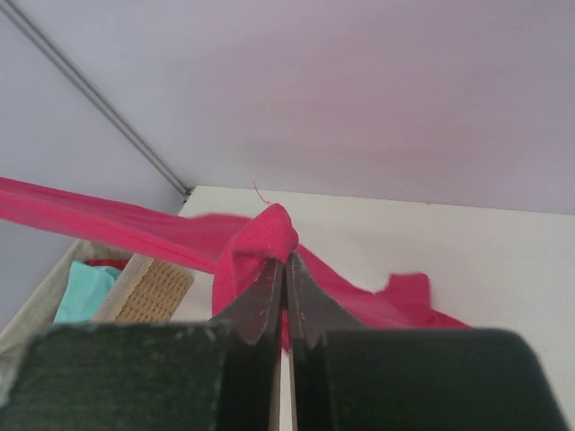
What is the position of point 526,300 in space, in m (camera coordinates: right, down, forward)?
(0.378, 0.128, 0.553)

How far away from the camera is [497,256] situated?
0.608 meters

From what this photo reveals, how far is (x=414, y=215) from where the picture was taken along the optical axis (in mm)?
722

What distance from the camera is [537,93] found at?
45.4 centimetres

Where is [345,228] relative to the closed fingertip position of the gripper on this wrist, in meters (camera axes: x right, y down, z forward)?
(0.127, 0.001, 0.625)

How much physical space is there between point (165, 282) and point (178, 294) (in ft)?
0.179

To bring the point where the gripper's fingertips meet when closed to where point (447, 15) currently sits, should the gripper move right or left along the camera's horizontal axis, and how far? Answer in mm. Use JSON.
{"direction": "right", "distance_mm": 195}

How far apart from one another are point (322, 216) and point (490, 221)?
343 millimetres

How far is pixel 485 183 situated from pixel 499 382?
678 mm

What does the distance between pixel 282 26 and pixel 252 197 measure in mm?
499

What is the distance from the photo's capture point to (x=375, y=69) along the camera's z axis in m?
0.518

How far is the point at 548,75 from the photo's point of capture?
0.431m

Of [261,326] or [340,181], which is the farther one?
[340,181]

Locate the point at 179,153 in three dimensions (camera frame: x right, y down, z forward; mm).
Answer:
(-301, -185, 962)

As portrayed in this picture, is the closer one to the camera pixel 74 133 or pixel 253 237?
pixel 253 237

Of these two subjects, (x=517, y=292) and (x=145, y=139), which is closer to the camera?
(x=517, y=292)

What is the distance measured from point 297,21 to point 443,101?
0.244 meters

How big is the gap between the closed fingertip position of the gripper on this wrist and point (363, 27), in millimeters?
440

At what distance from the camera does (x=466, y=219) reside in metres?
0.671

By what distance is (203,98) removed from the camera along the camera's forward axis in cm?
73.0

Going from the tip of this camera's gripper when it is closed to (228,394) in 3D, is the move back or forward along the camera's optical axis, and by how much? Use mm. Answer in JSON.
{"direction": "back", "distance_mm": 113}

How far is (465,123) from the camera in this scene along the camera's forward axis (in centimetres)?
53.3

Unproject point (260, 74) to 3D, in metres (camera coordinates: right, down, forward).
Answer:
(-0.049, -0.256, 0.615)

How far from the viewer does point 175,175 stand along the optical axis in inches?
42.71

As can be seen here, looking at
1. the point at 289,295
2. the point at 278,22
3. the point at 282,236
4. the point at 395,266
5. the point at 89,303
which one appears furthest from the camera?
the point at 89,303

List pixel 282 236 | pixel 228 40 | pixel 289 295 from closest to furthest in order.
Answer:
pixel 289 295
pixel 282 236
pixel 228 40

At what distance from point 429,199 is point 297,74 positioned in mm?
362
